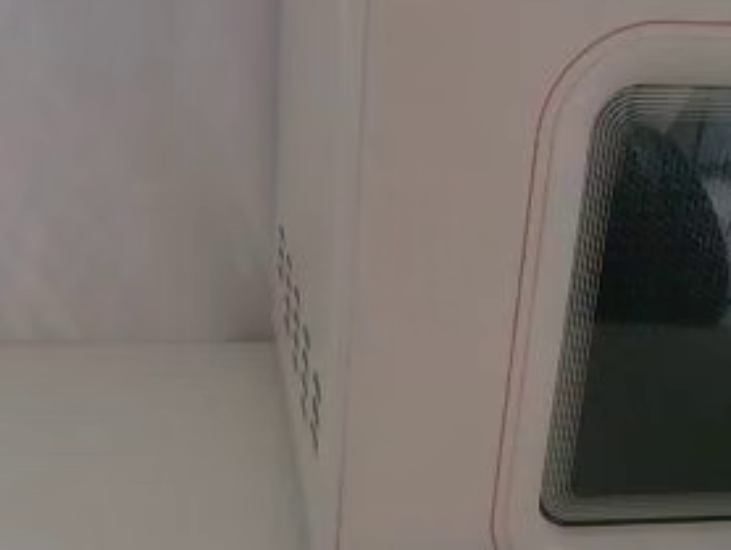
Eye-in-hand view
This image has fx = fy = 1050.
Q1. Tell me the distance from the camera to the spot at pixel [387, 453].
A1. 27.9 centimetres.

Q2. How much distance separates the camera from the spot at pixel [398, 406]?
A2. 27.4 centimetres.

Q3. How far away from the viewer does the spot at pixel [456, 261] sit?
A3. 26.0 centimetres.

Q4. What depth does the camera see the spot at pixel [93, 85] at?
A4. 51.9 centimetres.

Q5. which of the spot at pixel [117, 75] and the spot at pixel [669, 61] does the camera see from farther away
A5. The spot at pixel [117, 75].

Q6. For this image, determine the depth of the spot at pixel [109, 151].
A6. 53.3 centimetres.

